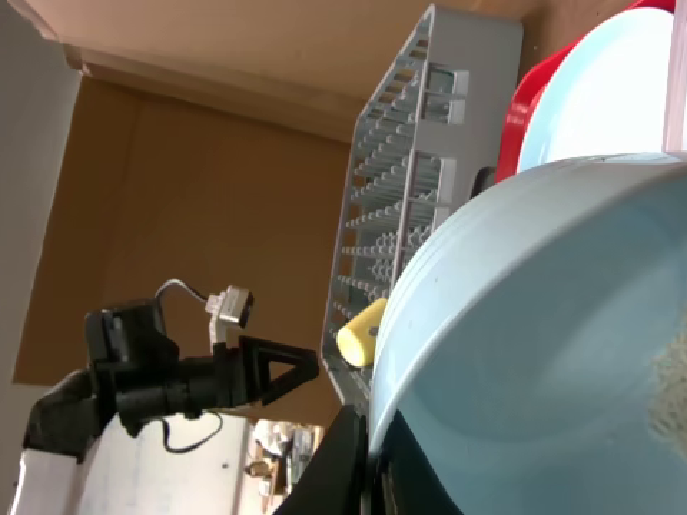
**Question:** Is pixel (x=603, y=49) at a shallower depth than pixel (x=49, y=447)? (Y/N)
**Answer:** Y.

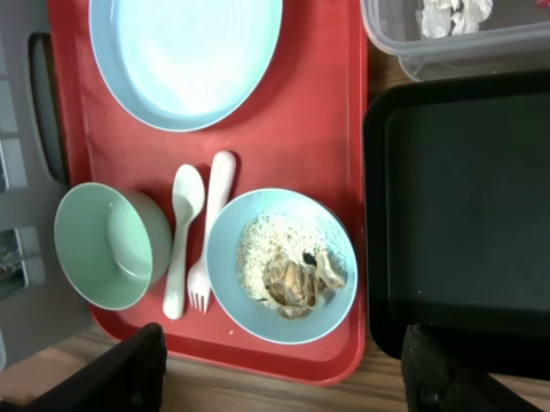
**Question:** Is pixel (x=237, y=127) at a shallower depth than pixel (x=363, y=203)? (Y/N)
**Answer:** N.

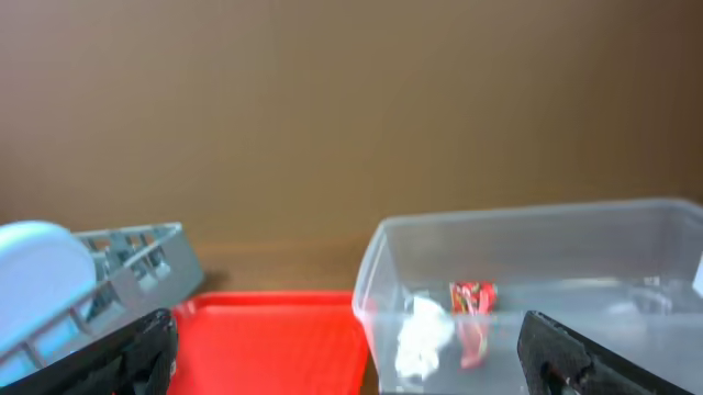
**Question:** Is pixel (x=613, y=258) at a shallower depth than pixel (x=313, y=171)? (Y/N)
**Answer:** Y.

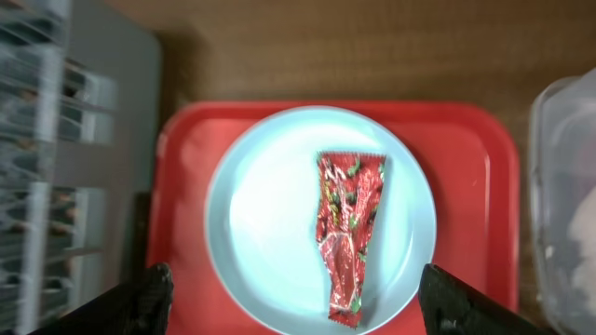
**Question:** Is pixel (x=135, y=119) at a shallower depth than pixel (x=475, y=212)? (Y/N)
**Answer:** N.

